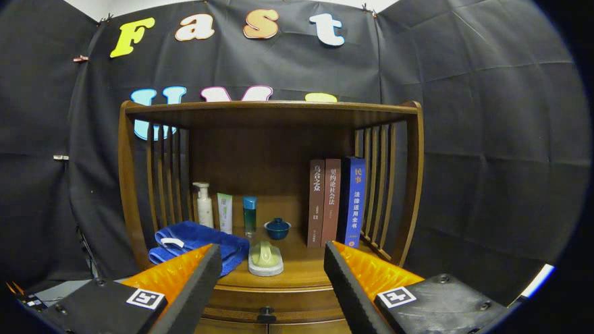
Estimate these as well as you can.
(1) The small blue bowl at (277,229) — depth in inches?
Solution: Its depth is about 23.2 in.
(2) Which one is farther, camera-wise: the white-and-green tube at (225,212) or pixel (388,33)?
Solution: Pixel (388,33) sits farther back.
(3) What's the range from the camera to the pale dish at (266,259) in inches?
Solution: Close to 16.8 in.
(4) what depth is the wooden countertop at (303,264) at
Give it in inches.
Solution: It's 18.7 in away.
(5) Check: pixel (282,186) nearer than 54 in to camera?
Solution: yes
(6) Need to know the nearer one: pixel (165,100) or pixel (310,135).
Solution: Pixel (310,135) is nearer.
